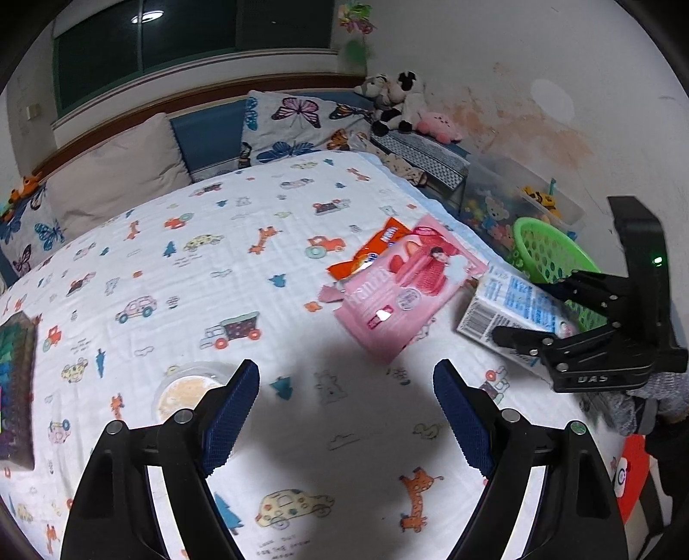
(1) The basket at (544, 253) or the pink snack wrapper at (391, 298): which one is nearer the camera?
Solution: The pink snack wrapper
